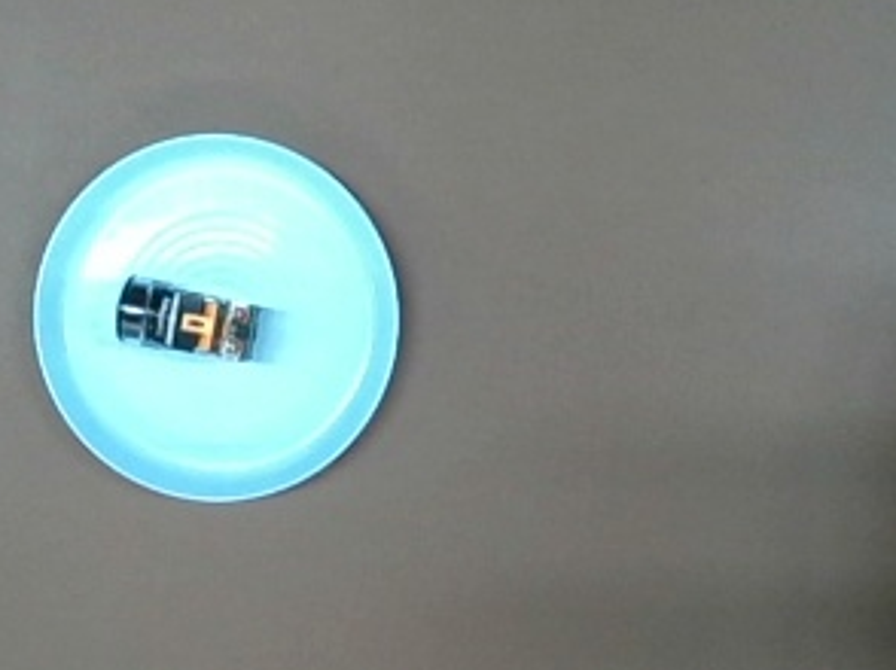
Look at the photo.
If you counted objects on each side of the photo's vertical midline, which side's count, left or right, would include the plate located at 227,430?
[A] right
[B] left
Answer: B
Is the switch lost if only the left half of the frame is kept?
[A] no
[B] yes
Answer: A
